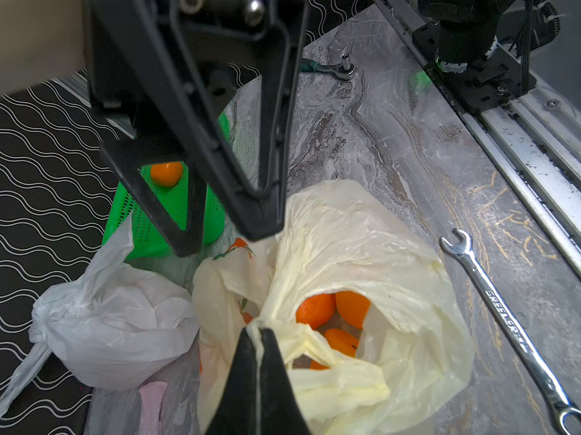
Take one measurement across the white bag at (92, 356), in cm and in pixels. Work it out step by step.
Physical size ≈ 17.1 cm
Edges: (39, 297), (122, 390)
Size in the image = √((122 - 39)² + (390 - 297)²) = 125 px
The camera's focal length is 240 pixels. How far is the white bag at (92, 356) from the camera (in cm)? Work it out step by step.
Distance = focal length × physical size / size in the image = 240 × 17.1 / 125 = 32.8 cm
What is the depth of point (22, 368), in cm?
36.3
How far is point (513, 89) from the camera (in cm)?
31.1
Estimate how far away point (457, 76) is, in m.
0.354
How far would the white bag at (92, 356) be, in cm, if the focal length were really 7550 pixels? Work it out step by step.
Distance = focal length × physical size / size in the image = 7550 × 17.1 / 125 = 1032.8 cm
